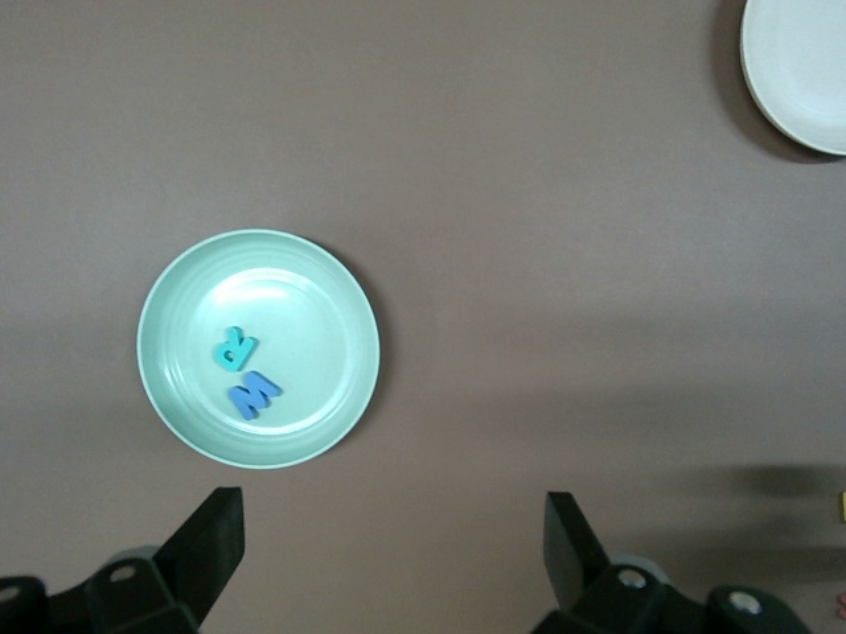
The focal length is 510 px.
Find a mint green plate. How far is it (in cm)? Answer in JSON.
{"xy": [262, 283], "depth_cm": 43.6}
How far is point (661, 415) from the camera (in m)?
0.465
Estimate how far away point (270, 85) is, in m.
0.428
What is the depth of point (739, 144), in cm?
44.6
